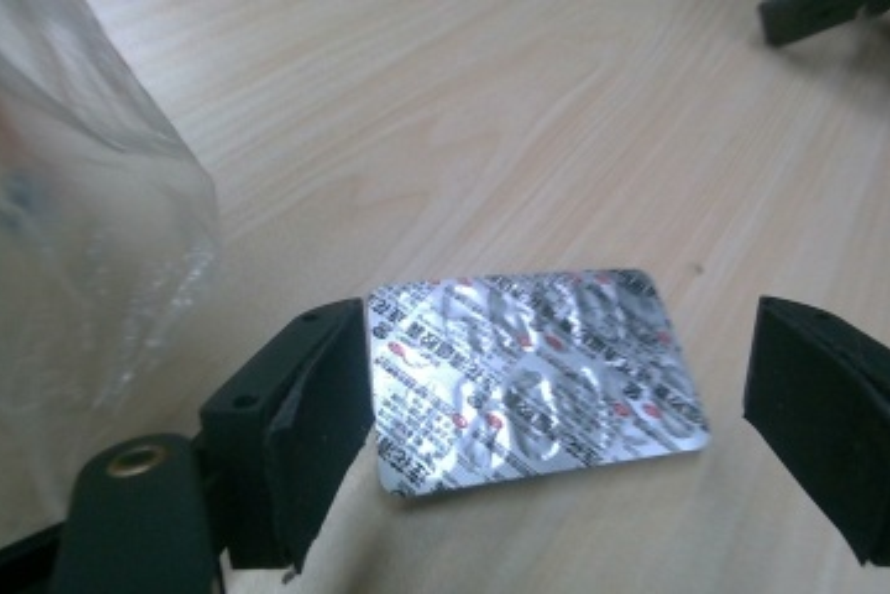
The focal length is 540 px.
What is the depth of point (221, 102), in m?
0.19
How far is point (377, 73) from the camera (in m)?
0.21
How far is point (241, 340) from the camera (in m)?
0.14
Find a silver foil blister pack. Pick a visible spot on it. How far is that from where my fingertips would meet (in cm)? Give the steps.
Where the fingertips would meet: pixel (555, 328), depth ≈ 11.2 cm
Silver foil blister pack: pixel (535, 382), depth ≈ 13.9 cm
Ahead = object depth - fingertip depth = 13.9 - 11.2 = 2.7 cm
Right of the fingertips ≈ -0.3 cm
Down from the fingertips ≈ 1.6 cm
Distance = √(ahead² + right² + down²) = √(2.7² + (-0.3)² + 1.6²) = 3.2 cm
